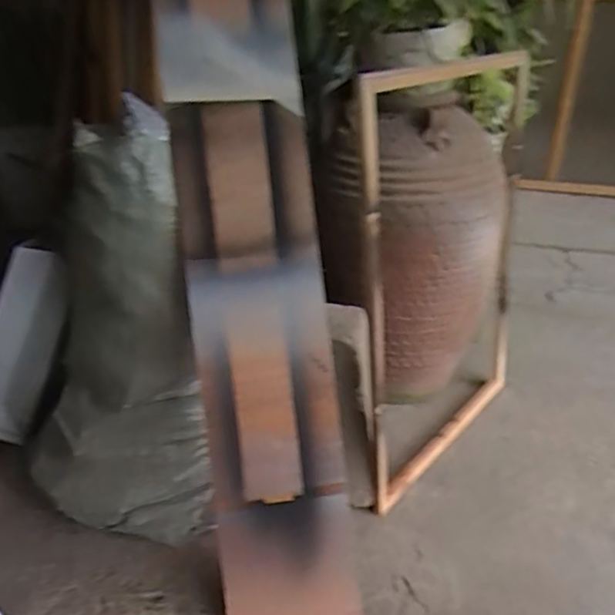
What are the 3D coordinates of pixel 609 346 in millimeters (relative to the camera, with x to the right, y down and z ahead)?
(747, 96, 1448)

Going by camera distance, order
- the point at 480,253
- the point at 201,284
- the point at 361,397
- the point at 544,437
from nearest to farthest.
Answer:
1. the point at 201,284
2. the point at 361,397
3. the point at 480,253
4. the point at 544,437

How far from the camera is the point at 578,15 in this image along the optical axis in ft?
6.869

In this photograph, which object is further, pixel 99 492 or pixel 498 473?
pixel 498 473

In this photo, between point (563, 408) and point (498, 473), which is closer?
point (498, 473)

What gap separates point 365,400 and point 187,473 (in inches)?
12.78

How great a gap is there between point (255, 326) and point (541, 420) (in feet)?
2.321

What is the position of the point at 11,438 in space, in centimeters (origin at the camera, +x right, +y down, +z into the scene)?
(-57.2, 25.4, 113.2)

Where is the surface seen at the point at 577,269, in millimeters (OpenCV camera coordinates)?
(863, -122, 1876)

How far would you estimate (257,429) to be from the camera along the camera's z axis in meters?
0.811

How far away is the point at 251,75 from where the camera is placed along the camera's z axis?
0.874 meters

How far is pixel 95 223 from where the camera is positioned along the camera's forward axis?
0.854 metres

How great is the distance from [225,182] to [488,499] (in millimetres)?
704

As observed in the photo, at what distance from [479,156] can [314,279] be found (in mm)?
441

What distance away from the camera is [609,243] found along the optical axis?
195.8 centimetres

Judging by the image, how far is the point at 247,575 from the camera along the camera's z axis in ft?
2.664

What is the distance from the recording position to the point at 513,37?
1.808 m

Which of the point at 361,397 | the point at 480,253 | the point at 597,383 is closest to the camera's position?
the point at 361,397

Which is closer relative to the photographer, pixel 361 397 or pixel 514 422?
pixel 361 397

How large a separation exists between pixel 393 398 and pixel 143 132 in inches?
27.98

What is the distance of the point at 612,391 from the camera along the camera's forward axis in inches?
50.65

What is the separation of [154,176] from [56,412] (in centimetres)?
49.2

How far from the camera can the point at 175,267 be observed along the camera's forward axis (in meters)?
0.836
